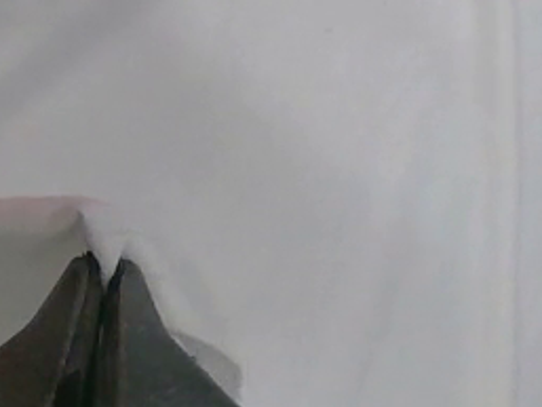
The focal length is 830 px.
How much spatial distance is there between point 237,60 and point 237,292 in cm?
9.5

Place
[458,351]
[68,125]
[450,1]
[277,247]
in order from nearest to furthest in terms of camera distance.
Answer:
[68,125] < [277,247] < [450,1] < [458,351]

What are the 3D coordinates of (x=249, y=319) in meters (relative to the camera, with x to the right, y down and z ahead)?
(-0.010, 0.048, 0.350)

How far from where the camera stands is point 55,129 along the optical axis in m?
0.289

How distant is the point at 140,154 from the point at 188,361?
8.68 inches

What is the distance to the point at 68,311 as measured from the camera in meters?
0.113

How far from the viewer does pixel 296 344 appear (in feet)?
1.201

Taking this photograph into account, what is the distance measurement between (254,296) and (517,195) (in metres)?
0.157

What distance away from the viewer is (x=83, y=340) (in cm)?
10.3

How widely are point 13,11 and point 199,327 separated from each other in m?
0.145

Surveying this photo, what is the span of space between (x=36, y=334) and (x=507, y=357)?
0.377m

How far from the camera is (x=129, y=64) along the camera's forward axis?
30.2 cm

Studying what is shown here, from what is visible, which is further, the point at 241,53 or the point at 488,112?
the point at 488,112

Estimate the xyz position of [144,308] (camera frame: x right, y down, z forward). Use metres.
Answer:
(-0.018, 0.015, 0.117)

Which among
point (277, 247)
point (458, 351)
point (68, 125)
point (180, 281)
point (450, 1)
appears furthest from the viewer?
point (458, 351)

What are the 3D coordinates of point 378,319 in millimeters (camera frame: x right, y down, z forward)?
(48, 53, 391)

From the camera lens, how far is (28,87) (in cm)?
28.1

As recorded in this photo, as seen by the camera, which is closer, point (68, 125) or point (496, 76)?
point (68, 125)

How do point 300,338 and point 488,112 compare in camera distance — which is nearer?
point 300,338

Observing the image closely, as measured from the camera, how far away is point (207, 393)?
0.088 metres

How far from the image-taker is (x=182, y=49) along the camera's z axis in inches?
12.35

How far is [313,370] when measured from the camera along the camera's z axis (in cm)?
37.3

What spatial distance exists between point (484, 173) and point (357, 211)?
78mm
